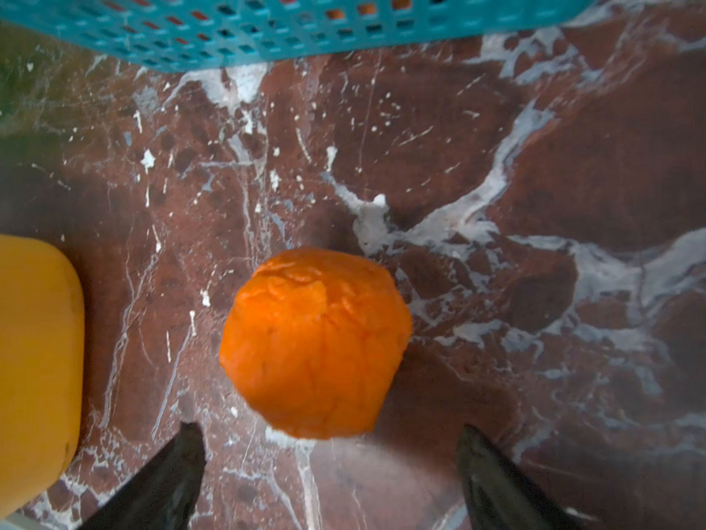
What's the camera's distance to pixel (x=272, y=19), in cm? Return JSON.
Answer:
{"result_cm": 10.1}
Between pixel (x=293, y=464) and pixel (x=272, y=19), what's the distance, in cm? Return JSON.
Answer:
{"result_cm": 16.9}
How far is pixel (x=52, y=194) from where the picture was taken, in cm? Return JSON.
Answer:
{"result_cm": 17.6}
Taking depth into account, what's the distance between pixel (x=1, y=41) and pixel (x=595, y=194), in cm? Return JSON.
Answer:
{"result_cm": 36.4}
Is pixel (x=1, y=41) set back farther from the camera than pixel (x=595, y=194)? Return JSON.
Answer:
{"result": true}
